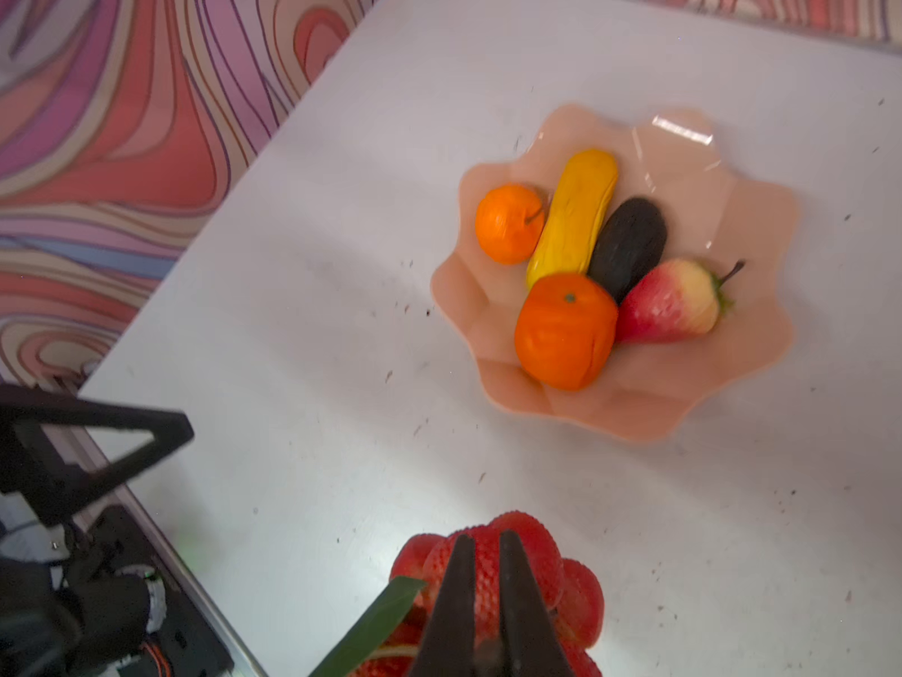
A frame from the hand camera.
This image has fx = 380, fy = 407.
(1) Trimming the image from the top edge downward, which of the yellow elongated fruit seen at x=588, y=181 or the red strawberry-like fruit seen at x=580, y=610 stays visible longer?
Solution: The red strawberry-like fruit.
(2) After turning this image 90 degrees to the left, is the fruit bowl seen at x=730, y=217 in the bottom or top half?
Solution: Top.
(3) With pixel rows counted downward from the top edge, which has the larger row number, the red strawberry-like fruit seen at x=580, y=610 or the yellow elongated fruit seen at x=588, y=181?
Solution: The red strawberry-like fruit.
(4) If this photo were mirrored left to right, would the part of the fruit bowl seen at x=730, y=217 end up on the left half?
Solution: Yes.
